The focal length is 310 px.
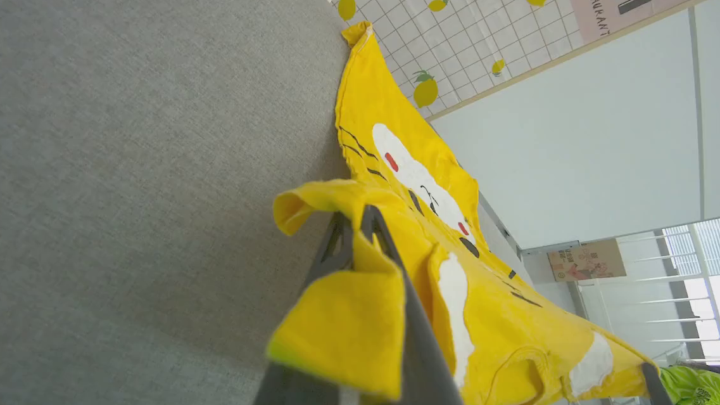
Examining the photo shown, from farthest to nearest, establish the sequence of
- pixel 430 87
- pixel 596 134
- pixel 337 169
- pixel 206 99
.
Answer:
pixel 596 134
pixel 430 87
pixel 337 169
pixel 206 99

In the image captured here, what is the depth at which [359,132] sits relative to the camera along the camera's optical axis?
30.3 centimetres

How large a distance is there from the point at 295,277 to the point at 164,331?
0.082 m

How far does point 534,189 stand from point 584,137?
0.323m

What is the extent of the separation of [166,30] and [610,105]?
1302 mm

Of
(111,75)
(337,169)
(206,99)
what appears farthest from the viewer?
(337,169)

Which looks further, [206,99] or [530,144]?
[530,144]

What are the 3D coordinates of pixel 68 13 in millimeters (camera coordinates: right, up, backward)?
(-150, 97, -142)

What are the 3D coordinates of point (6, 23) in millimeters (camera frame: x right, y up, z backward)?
(-164, 83, -123)

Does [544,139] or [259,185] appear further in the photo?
[544,139]

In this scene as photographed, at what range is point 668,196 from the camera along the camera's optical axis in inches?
50.52

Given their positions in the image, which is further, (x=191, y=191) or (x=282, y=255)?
(x=282, y=255)

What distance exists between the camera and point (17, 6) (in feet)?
0.415

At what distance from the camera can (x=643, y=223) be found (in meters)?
1.433

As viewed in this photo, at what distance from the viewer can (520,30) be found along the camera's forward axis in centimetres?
76.0

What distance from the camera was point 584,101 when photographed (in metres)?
1.040

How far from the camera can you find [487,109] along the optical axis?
113.7 cm

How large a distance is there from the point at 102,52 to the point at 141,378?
0.546ft

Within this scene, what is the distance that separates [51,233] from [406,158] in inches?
12.47

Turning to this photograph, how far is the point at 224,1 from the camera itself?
21.9 cm

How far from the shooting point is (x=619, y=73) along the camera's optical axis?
94.6cm

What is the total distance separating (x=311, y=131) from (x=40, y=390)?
215 mm

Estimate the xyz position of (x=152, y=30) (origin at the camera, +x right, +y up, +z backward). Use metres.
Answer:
(-0.124, 0.103, -0.173)
